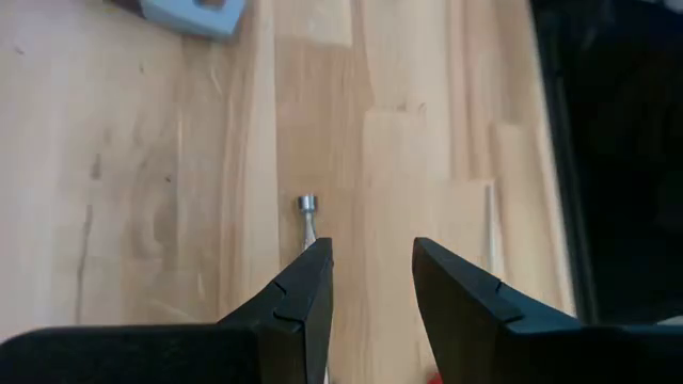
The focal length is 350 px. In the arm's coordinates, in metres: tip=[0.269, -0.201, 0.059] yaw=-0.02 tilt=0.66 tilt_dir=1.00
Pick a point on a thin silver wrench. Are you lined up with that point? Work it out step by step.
Thin silver wrench: at (307, 205)
Where the gripper would land, going straight down: (317, 259)
Gap right in the image ≈ -0.007 m
Gap up in the image ≈ 0.026 m
Image right, in the arm's axes = (cos(yaw), sin(yaw)) = (cos(-0.02), sin(-0.02)) = (1.000, -0.020)
Image up, in the arm's axes = (-sin(yaw), cos(yaw)) = (0.020, 1.000)
Move = gap right × image right + gap up × image up = -0.007 × (1.000, -0.020) + 0.026 × (0.020, 1.000) = (-0.006, 0.026) m
Goal = tip + move = (0.269, -0.201) + (-0.006, 0.026) = (0.263, -0.175) m
Length of the move = √((-0.006)² + 0.026²) = 0.027 m
Lined up (within 0.02 m)? 0.027 ≥ 0.02, so no
